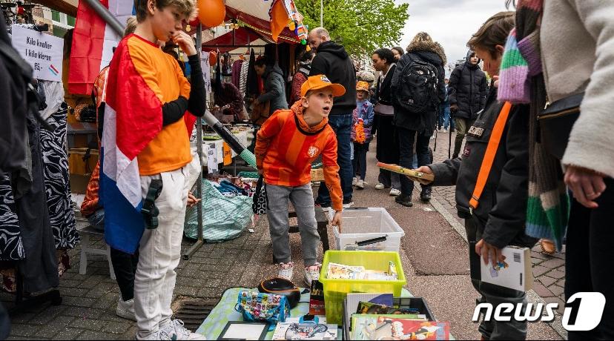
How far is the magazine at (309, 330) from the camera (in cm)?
271.5
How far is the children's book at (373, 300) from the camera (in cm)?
259.4
